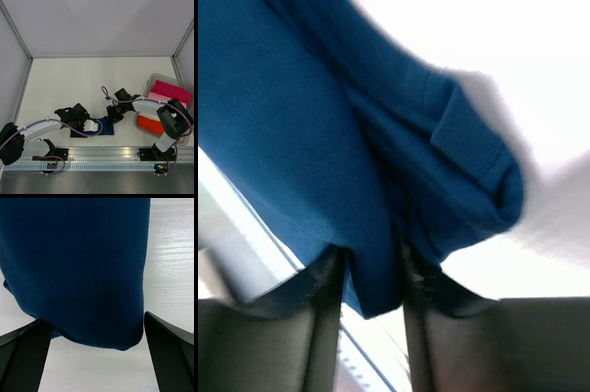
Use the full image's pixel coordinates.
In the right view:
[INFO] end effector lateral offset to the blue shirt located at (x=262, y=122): 2 inches to the left
